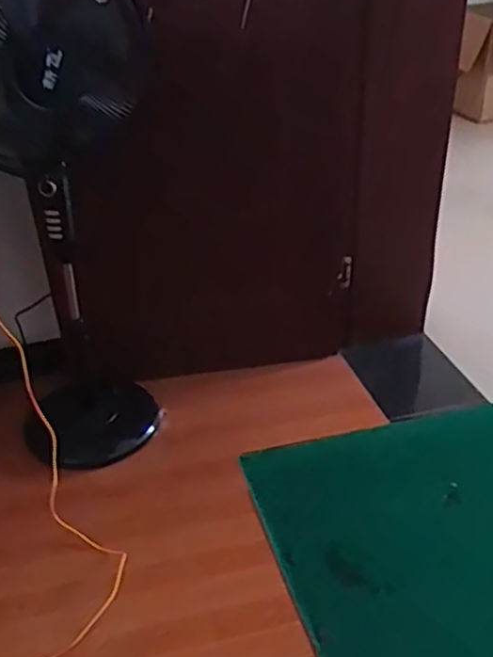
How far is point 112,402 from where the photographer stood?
5.689 feet

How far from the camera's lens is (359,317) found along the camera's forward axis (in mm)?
2097

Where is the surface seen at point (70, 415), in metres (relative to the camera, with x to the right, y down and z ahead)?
(-0.433, 0.214, 1.672)

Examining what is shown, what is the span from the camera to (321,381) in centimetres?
185.8

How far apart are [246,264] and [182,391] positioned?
426 mm

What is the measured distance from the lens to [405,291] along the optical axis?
6.812 ft

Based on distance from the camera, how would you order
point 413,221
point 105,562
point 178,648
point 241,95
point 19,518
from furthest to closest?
point 413,221
point 241,95
point 19,518
point 105,562
point 178,648

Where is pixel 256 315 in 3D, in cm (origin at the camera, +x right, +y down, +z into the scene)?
(2.8, -3.5, 202.6)

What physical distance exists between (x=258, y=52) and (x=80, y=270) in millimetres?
666

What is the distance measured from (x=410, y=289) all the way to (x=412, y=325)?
106 millimetres

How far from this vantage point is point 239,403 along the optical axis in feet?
6.017

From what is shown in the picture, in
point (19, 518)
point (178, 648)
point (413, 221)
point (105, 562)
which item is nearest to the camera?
point (178, 648)

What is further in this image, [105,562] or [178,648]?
[105,562]

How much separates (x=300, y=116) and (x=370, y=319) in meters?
0.616

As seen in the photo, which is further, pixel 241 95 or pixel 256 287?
pixel 256 287

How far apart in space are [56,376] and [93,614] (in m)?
0.570

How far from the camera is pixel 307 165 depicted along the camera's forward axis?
1.942 m

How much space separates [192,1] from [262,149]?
0.453m

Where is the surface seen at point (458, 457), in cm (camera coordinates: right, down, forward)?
(17.4, 10.6, 56.8)

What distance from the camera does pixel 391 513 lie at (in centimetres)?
54.3

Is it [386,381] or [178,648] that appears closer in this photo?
[178,648]

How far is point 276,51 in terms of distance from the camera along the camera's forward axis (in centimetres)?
171.2

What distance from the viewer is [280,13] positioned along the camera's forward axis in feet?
5.384
